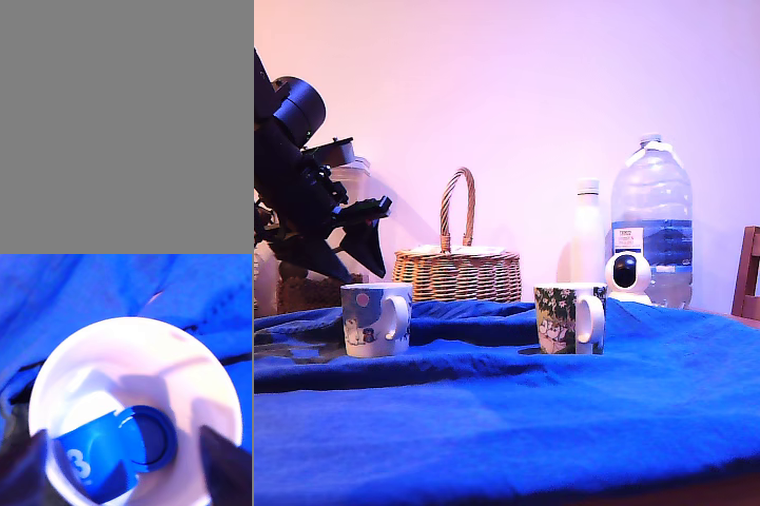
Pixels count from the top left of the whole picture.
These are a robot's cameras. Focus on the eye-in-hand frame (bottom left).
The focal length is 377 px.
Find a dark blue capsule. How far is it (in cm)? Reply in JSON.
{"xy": [117, 448], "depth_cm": 17.3}
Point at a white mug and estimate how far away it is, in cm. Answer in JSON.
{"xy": [218, 402], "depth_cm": 15.5}
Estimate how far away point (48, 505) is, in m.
0.20
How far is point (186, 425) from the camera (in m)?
0.18
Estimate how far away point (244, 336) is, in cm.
22.1
